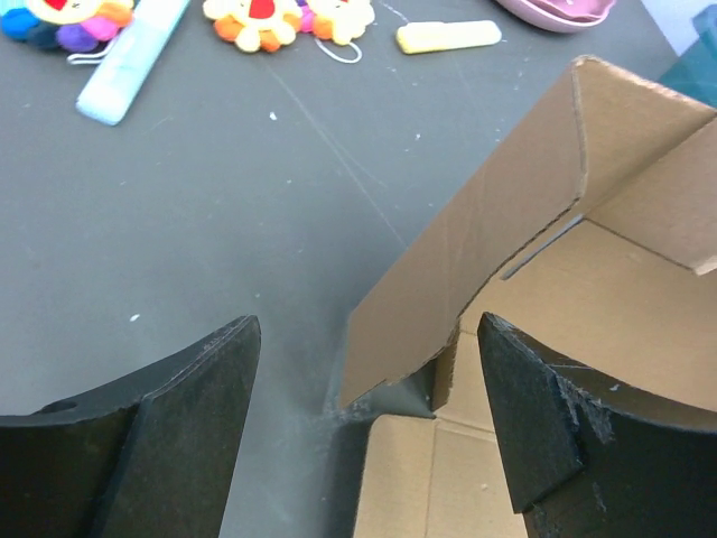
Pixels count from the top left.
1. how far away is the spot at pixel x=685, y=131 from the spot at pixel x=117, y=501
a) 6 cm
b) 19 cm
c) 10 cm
b) 19 cm
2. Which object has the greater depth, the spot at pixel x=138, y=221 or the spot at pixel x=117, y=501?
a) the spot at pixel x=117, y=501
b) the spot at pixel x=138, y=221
b) the spot at pixel x=138, y=221
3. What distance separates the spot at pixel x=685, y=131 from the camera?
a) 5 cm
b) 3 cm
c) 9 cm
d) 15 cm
d) 15 cm
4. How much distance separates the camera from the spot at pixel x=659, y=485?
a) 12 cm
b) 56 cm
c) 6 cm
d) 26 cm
c) 6 cm
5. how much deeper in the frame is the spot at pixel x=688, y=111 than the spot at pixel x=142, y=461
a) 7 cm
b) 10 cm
a) 7 cm
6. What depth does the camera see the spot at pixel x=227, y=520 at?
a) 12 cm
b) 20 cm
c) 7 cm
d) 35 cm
b) 20 cm
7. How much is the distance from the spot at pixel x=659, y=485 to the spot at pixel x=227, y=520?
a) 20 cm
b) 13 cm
a) 20 cm
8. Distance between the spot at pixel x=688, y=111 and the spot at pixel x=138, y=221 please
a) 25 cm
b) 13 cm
a) 25 cm
